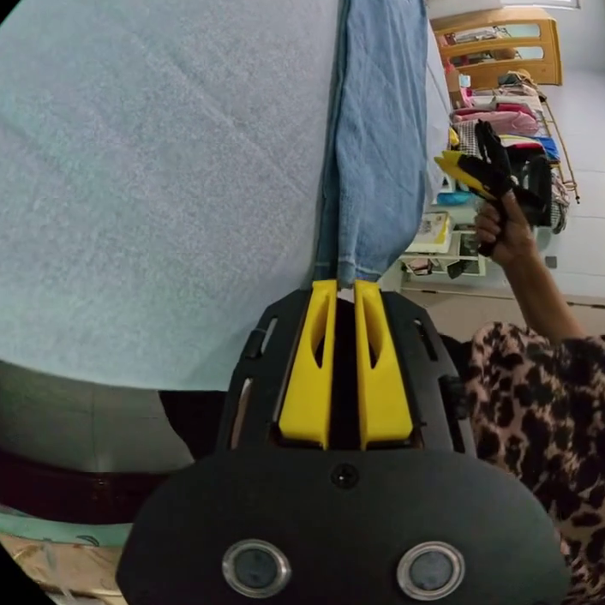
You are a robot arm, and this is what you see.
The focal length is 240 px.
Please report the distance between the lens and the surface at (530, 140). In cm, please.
94.2 centimeters
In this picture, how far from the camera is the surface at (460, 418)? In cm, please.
5.8 centimeters
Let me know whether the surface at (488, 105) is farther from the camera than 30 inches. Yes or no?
Yes
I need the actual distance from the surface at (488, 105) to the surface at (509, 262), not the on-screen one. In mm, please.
2158 millimeters
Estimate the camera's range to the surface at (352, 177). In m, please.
0.170 meters
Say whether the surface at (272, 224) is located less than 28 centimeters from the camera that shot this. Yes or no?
Yes
